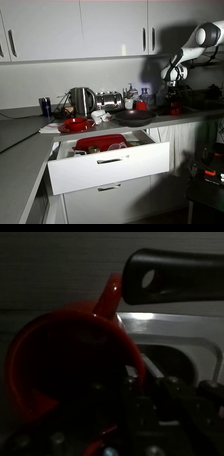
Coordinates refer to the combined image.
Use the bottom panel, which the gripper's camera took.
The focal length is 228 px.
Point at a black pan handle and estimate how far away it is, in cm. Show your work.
Pixel: (203, 277)
Edge pixels: (206, 253), (206, 300)
Size in pixels = 300 - 253 = 47 px
Actual size: about 2.5 cm
Distance = focal length * actual size / size in pixels = 228 * 2.5 / 47 = 12.1 cm
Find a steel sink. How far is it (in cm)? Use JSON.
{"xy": [188, 327], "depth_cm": 22.4}
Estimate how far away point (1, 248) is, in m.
0.20
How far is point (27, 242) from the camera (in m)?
0.20
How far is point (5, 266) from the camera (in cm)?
20.5
